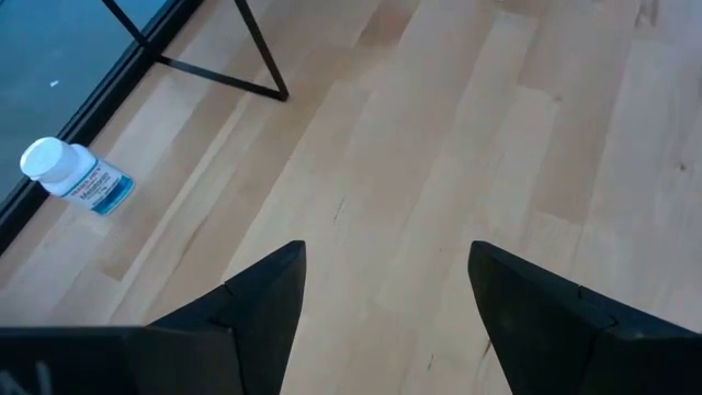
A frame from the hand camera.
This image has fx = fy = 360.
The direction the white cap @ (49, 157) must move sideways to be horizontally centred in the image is right.
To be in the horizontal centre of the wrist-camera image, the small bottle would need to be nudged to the right.
